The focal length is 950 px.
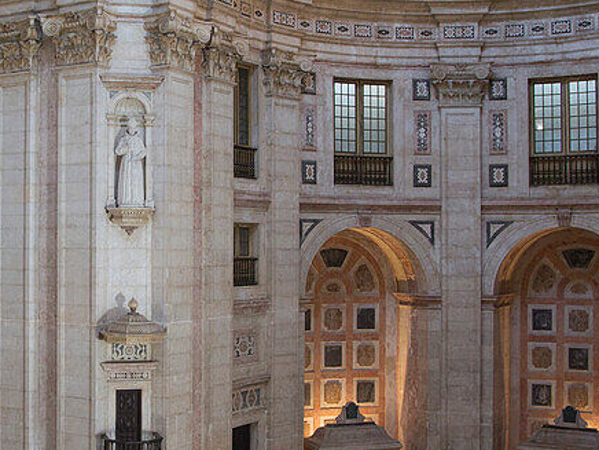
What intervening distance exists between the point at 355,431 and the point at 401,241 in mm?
5190

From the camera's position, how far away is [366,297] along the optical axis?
2721 centimetres

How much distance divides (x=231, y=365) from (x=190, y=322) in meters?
1.99

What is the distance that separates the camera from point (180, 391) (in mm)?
19209

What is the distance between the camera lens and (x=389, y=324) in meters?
27.1

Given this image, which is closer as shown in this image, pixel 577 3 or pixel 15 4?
pixel 15 4

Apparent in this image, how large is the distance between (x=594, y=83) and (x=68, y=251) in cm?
1450

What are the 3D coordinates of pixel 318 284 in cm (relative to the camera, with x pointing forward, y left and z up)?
(2694, -47, -165)

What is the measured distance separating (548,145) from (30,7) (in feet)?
46.0

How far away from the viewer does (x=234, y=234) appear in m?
22.1

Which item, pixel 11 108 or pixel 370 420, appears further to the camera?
pixel 370 420

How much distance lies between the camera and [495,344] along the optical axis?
25.7 metres

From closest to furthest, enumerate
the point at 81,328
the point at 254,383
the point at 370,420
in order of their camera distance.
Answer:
the point at 81,328, the point at 254,383, the point at 370,420

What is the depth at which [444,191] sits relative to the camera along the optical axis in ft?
84.1

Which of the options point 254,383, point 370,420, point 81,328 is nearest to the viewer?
point 81,328

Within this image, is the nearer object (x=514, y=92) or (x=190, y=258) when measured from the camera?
(x=190, y=258)

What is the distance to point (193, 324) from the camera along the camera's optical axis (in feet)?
64.7

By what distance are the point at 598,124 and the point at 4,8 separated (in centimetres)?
1495

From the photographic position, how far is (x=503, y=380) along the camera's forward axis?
2657 cm

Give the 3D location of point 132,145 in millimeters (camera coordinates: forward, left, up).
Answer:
(18588, 3317, 1587)

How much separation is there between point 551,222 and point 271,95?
317 inches

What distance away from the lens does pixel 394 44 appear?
83.3 ft

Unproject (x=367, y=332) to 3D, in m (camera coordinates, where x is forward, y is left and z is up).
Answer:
(27.21, -1.84, -3.01)
